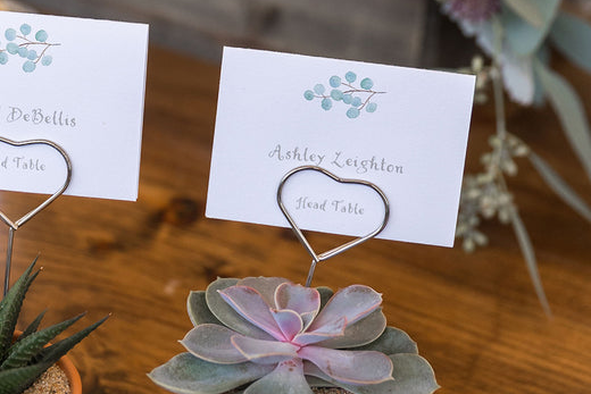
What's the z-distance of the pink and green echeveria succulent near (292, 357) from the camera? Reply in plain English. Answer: The pink and green echeveria succulent near (292, 357) has a depth from the camera of 48.9 centimeters.
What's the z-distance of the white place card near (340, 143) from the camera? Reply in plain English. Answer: The white place card near (340, 143) has a depth from the camera of 51.9 centimeters.
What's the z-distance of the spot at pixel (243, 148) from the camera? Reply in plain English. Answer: The spot at pixel (243, 148) has a depth from the camera of 52.0 centimeters.
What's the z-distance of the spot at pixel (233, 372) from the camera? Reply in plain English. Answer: The spot at pixel (233, 372) has a depth from the camera of 48.7 centimeters.
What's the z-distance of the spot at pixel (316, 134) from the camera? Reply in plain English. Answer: The spot at pixel (316, 134) has a depth from the camera of 51.8 centimeters.
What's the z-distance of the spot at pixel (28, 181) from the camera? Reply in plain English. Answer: The spot at pixel (28, 181) has a depth from the camera of 51.9 centimeters.
